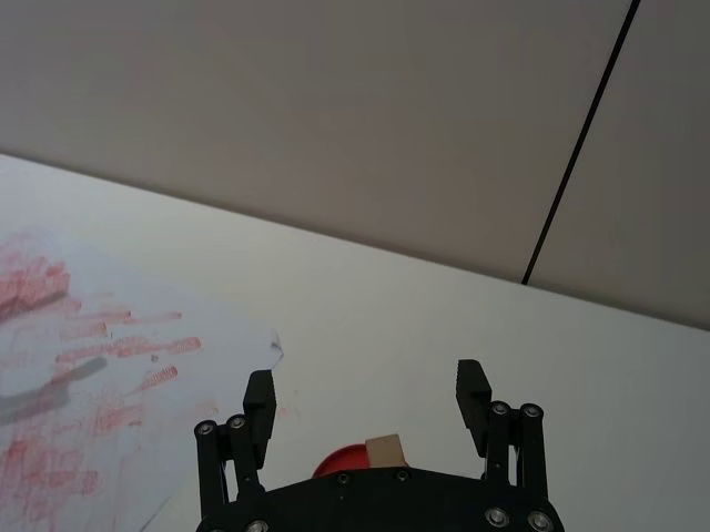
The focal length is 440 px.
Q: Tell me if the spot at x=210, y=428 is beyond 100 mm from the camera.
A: Yes
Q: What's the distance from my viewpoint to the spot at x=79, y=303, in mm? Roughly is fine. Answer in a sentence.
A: Judging by eye, the spot at x=79, y=303 is 330 mm from the camera.
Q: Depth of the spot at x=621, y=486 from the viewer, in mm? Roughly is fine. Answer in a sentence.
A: In camera coordinates, the spot at x=621, y=486 has a depth of 263 mm.
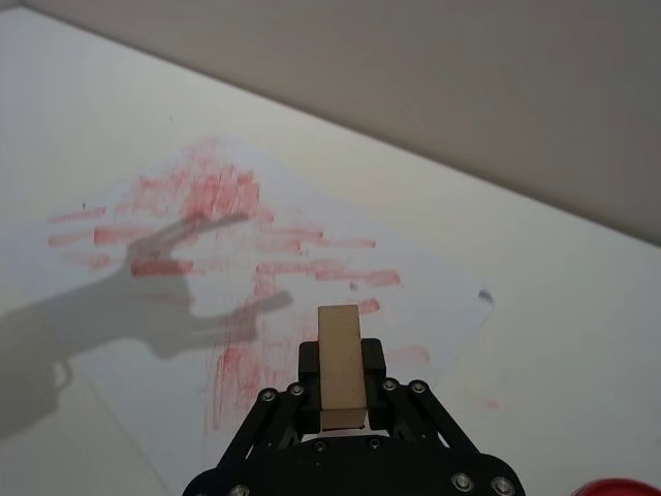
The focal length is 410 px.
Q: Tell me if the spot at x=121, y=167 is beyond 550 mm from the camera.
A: No
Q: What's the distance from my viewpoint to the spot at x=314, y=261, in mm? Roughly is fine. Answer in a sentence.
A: Judging by eye, the spot at x=314, y=261 is 274 mm from the camera.
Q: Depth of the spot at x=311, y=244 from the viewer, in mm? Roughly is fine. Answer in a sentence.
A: In camera coordinates, the spot at x=311, y=244 has a depth of 284 mm.
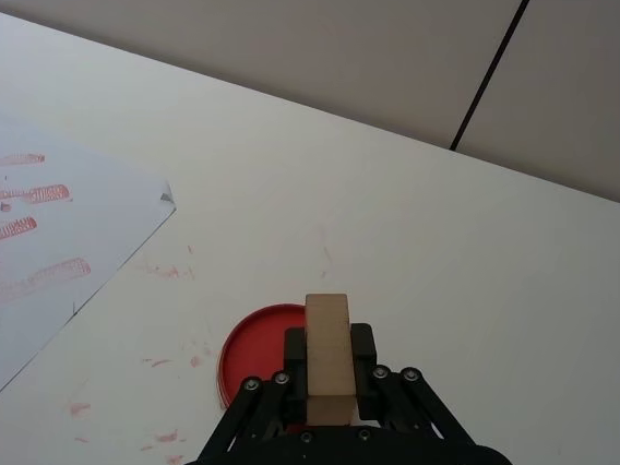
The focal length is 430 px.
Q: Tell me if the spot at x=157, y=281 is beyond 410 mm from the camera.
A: No
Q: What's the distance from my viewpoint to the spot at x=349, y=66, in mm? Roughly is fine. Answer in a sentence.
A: Judging by eye, the spot at x=349, y=66 is 344 mm from the camera.
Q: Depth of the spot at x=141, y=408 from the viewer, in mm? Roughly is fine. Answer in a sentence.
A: In camera coordinates, the spot at x=141, y=408 has a depth of 186 mm.
